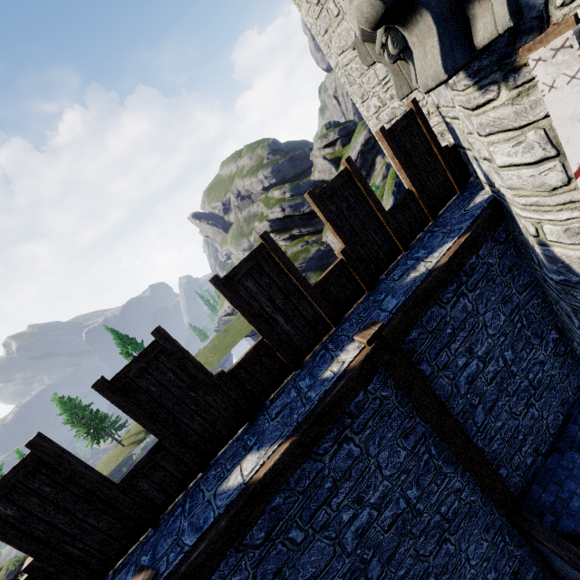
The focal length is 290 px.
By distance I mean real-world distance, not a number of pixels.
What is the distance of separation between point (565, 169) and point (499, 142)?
76 cm

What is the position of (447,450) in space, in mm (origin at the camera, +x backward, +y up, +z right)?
(-4891, -2713, 2652)

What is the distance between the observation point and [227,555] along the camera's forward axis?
3564 millimetres

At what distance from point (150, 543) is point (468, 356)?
5.51 m

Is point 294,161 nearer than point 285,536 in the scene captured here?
No

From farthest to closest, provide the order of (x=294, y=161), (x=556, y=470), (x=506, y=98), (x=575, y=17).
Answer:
(x=294, y=161)
(x=556, y=470)
(x=506, y=98)
(x=575, y=17)

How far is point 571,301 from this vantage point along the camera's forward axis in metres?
4.39

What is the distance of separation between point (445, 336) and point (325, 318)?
196 cm

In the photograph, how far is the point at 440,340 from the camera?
4.70 m

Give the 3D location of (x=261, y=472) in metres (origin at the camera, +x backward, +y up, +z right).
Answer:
(-3.60, -2.27, -0.35)

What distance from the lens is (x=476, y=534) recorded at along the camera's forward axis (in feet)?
17.3

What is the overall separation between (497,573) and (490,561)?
1.22 ft

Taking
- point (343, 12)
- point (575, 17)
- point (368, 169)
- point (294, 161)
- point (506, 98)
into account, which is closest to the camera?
point (575, 17)

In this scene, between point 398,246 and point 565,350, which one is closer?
point 398,246

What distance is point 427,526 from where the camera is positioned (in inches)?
189

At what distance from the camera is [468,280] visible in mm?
4867

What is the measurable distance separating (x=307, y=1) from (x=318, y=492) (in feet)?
37.8

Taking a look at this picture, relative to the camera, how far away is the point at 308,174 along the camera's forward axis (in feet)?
247

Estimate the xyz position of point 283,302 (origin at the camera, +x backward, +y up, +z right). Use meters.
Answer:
(-4.72, -0.20, -0.11)

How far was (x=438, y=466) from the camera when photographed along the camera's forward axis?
483cm

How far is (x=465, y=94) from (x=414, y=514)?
6.10m

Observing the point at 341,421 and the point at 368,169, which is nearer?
the point at 341,421

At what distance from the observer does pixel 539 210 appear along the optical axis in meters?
3.73
